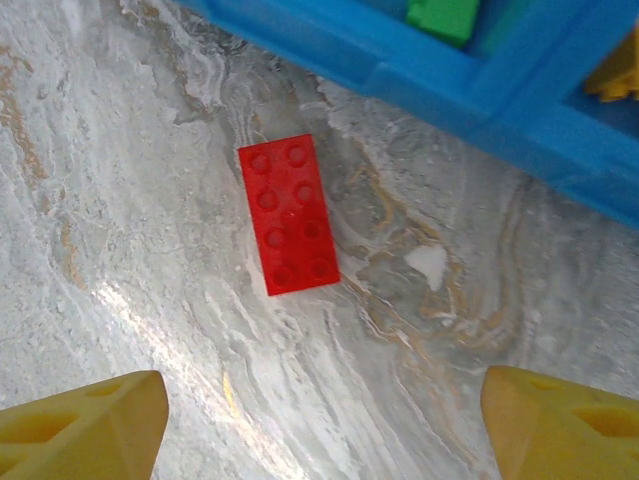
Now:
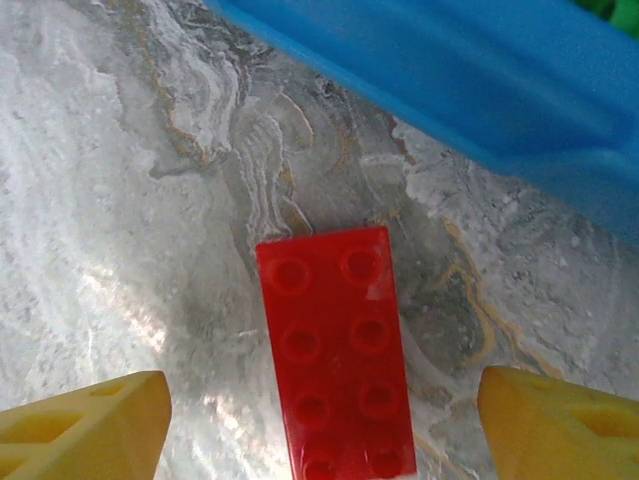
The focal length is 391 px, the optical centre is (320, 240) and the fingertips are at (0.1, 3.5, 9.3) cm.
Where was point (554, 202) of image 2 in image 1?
[420, 124]
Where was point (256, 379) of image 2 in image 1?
[244, 247]
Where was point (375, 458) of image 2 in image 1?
[314, 271]
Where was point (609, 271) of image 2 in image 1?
[459, 165]
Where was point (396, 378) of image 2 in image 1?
[321, 218]
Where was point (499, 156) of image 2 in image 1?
[359, 84]
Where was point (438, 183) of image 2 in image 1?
[348, 117]
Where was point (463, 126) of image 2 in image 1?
[339, 71]
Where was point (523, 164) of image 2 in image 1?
[368, 84]
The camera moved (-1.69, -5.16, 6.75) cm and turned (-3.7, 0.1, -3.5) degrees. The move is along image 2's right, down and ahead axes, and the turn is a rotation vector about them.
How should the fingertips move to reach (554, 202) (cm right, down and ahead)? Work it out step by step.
Same point in image 1: (420, 124)
Lens distortion: small
Without the rotation = (420, 124) rotated by (3.7, -0.1, 3.5) degrees = (429, 103)
Shift in x = 429 − 554 = -125 px
Pixels from centre = 429 − 320 = 109 px
Depth = (focal length × move right − pixels from centre × move ahead) / shift = (391 × (-1.69) − 109 × 6.75) / (-125) = (-660.79 − 735.75) / (-125) = -1396.54 / (-125) = 11.2 cm
Right of the camera = (x − centre x) × depth / focal length = (554 − 320) × 11.2 / 391 = 6.7 cm
Down from the camera = (y − centre y) × depth / focal length = (202 − 240) × 11.2 / 391 = -1.1 cm
From the fingertips = (right, down, depth) − fingertips = (6.7, -1.1, 11.2) − (0.1, 3.5, 9.3) = (6.6, -4.6, 1.9) cm
Between the fingers? no
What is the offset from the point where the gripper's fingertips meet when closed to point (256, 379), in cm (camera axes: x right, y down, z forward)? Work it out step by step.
Same point in image 1: (244, 247)
Lens distortion: small
Without the rotation = (244, 247) rotated by (3.7, -0.1, 3.5) degrees = (244, 217)
Shift in y = 217 − 379 = -162 px
Pixels from centre = 217 − 240 = -23 px
Depth = (focal length × move down − pixels from centre × move ahead) / shift = (391 × (-5.16) − (-23) × 6.75) / (-162) = (-2017.56 − (-155.25)) / (-162) = -1862.31 / (-162) = 11.5 cm
Right of the camera = (x − centre x) × depth / focal length = (256 − 320) × 11.5 / 391 = -1.9 cm
Down from the camera = (y − centre y) × depth / focal length = (379 − 240) × 11.5 / 391 = 4.1 cm
From the fingertips = (right, down, depth) − fingertips = (-1.9, 4.1, 11.5) − (0.1, 3.5, 9.3) = (-2.0, 0.6, 2.2) cm
Between the fingers? no
